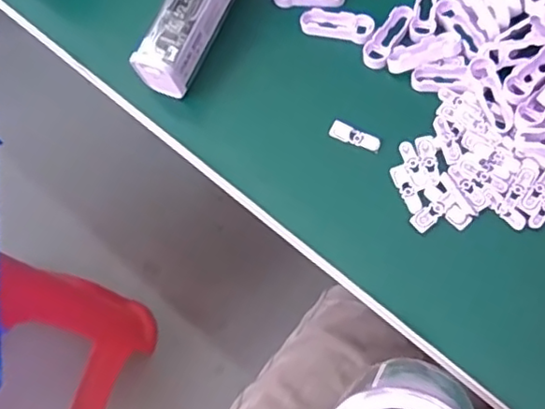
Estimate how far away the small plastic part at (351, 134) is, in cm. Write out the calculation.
Edges: (330, 126), (379, 148)
True span ≈ 3.5 cm
Apparent span = sqrt((379 - 330)^2 + (148 - 126)^2) = 54 px
Focal length ≈ 620 px
Depth = focal length * true span / apparent span = 620 * 3.5 / 54 = 40.2 cm
